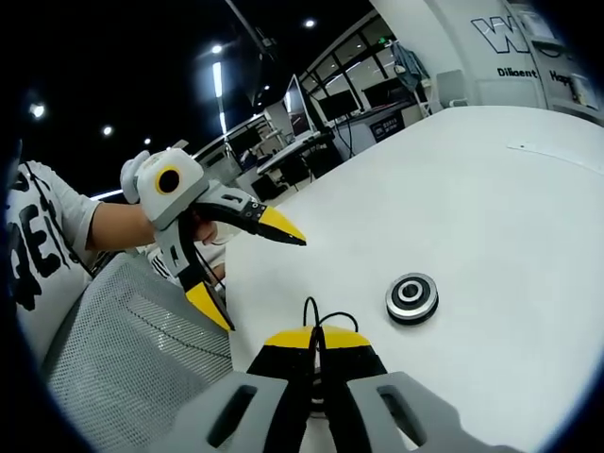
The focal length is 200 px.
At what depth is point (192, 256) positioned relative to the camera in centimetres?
16.2

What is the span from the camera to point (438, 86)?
4.533ft

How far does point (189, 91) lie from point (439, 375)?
4005 millimetres

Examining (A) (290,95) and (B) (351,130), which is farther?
(B) (351,130)

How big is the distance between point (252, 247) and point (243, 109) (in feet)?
15.82

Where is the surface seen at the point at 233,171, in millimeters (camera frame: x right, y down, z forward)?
(-1757, -1379, 4169)

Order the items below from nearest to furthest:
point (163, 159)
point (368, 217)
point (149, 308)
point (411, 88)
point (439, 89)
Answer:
1. point (163, 159)
2. point (149, 308)
3. point (368, 217)
4. point (439, 89)
5. point (411, 88)

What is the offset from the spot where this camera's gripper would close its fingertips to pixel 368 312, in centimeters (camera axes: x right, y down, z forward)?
(4.6, 0.9, 3.3)

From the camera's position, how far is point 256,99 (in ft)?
2.58

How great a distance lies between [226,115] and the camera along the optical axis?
3800mm

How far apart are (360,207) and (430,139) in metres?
0.34

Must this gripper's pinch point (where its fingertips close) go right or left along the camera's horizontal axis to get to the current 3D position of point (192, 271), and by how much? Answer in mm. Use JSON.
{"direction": "left", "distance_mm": 107}

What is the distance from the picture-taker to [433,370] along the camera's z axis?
8.9 cm

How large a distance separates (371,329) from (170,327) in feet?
0.75

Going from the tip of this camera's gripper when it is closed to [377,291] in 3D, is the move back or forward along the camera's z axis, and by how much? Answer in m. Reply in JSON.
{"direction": "forward", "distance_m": 0.047}

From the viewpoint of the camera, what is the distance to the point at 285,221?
0.18 metres

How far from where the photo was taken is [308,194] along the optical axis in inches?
19.85

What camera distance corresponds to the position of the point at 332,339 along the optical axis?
87mm

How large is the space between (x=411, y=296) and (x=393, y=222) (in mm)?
133

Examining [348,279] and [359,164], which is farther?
[359,164]

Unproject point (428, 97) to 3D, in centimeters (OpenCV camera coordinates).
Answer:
(133.9, -152.1, 158.4)

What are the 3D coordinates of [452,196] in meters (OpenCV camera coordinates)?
(0.191, -0.047, 0.217)

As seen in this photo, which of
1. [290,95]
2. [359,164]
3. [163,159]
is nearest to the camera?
[163,159]

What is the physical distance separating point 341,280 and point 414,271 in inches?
3.09

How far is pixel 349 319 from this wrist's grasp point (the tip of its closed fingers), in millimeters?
50

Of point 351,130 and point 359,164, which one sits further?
point 351,130

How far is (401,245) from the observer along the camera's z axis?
0.666 feet
